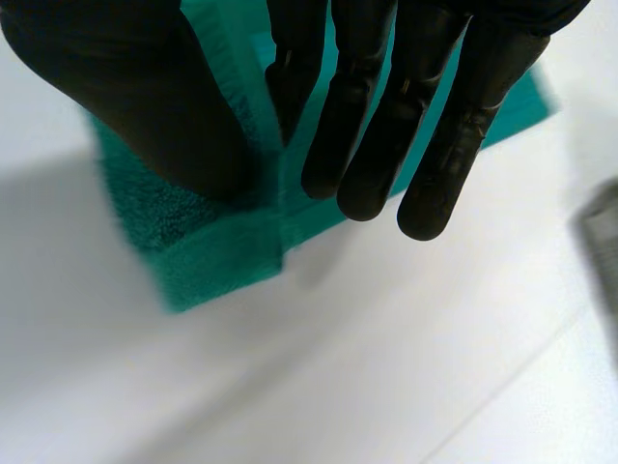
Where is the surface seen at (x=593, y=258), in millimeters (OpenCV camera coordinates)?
(215, 22, 282)

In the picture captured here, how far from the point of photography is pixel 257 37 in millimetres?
200

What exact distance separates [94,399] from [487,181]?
0.858 ft

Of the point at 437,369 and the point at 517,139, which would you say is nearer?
the point at 437,369

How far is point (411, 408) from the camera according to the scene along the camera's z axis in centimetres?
21.4

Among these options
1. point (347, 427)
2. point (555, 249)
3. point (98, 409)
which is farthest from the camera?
point (555, 249)

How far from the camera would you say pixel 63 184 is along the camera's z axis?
6.77 inches

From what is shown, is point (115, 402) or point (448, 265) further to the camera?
point (448, 265)

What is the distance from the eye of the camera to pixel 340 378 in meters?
0.201

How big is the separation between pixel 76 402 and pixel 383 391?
0.489 feet

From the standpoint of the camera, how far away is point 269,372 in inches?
7.38

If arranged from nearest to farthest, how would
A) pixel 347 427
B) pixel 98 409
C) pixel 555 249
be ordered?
1. pixel 98 409
2. pixel 347 427
3. pixel 555 249

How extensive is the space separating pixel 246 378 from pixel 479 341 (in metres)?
0.151

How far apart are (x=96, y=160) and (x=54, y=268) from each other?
5.2 centimetres

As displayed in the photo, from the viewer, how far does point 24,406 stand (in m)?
0.154

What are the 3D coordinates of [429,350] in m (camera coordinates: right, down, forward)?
(0.073, 0.072, 0.225)

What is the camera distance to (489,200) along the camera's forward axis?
261 mm

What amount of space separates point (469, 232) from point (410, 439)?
131 mm

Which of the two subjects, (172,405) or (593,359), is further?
(593,359)

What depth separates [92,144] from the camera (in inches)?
7.01

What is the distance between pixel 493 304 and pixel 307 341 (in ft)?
0.445

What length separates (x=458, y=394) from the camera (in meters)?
0.229

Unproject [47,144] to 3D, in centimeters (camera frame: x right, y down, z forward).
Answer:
(-11.8, -3.9, 17.2)
